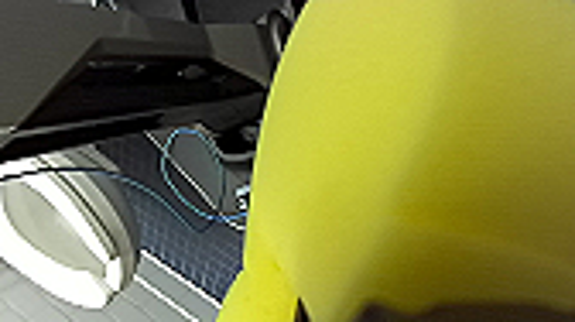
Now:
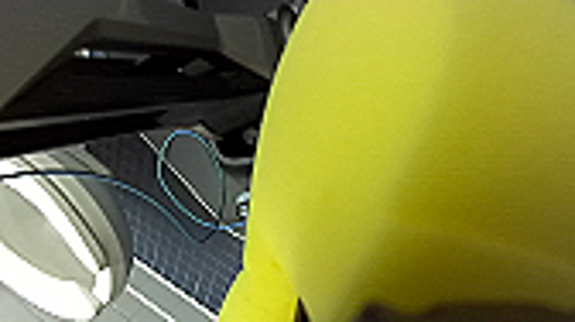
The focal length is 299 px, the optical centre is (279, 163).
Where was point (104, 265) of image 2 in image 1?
[114, 255]
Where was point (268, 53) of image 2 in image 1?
[258, 57]
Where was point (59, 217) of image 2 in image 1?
[72, 212]
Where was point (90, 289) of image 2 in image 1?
[102, 278]
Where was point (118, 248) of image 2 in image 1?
[127, 240]
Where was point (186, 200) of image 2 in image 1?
[189, 194]
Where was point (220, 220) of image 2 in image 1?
[219, 212]
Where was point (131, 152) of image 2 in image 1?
[138, 149]
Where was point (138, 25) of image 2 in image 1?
[138, 43]
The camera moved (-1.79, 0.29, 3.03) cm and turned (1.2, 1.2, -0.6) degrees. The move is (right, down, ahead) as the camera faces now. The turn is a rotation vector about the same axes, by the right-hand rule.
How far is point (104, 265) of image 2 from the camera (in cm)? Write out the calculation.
Same point in image 1: (114, 255)
Lens distortion: small
Without the rotation = (114, 255) rotated by (-1.2, -1.2, 0.6) degrees = (104, 261)
Shift in y = 261 - 265 = -4 px, too small to triangulate
Estimated depth ≈ 58.4 cm
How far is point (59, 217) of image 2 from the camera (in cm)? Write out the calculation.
Same point in image 1: (72, 212)
Lens distortion: small
Without the rotation = (72, 212) rotated by (-1.2, -1.2, 0.6) degrees = (61, 217)
Shift in x = 61 - 59 = 2 px, too small to triangulate
Estimated depth ≈ 56.8 cm
